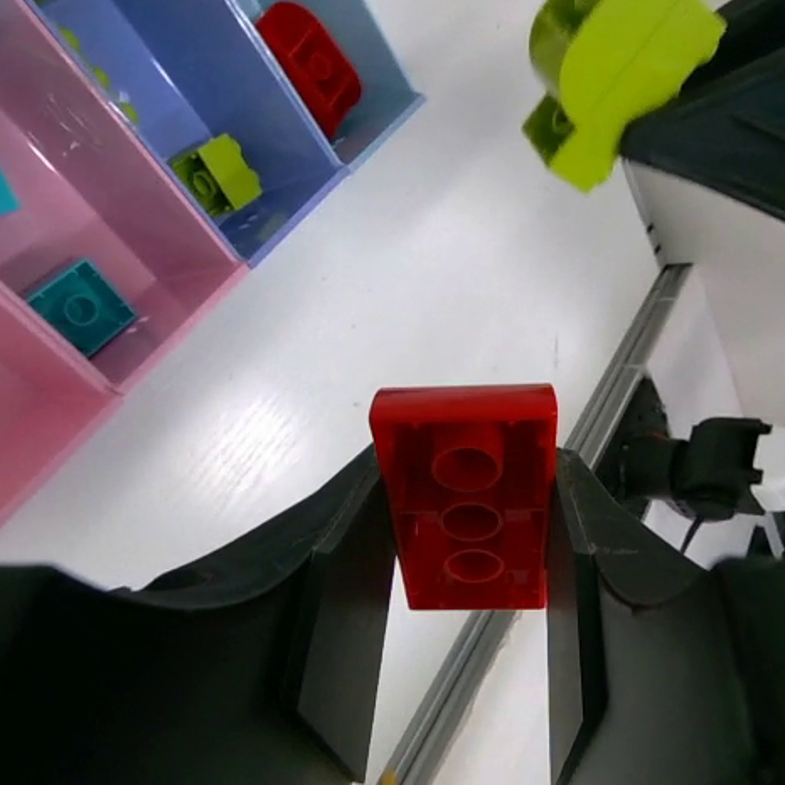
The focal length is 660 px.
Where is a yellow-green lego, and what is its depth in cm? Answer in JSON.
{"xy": [619, 42], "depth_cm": 18.3}
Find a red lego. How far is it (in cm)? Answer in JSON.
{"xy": [465, 452], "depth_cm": 11.8}
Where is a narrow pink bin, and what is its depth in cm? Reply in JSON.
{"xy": [98, 202], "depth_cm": 28.9}
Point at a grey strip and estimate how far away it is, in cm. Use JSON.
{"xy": [425, 743], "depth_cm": 46.9}
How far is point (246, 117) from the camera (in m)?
0.32
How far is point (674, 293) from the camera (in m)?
0.78
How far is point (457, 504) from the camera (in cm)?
12.4
